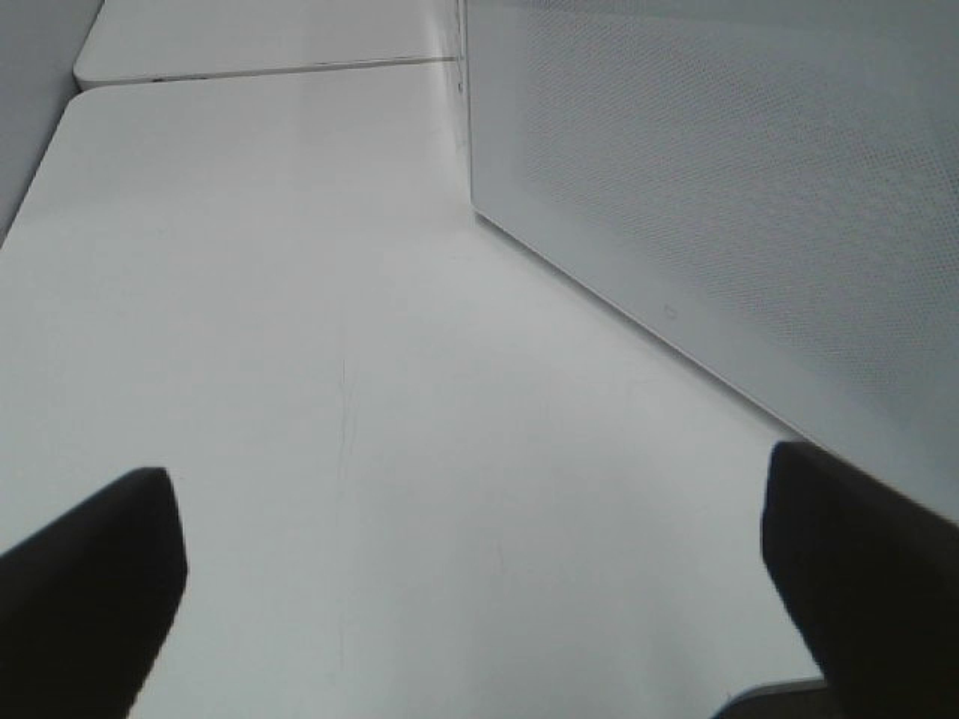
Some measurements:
Q1. What tool-frame translation puts the tip on the microwave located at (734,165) (m)?
A1. Right by 0.12 m / up by 0.02 m / forward by 0.25 m

